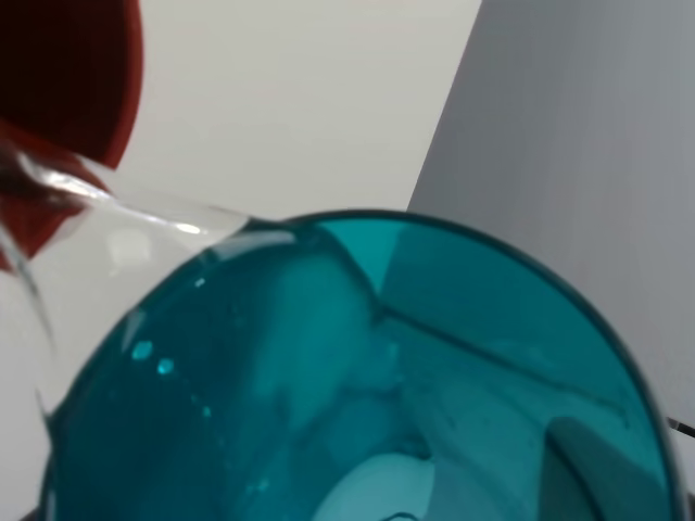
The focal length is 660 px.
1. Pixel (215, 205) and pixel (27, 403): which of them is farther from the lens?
pixel (215, 205)
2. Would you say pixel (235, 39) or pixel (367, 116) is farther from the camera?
pixel (367, 116)
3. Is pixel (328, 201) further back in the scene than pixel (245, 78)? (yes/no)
yes
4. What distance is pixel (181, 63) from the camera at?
roughly 24.5 centimetres
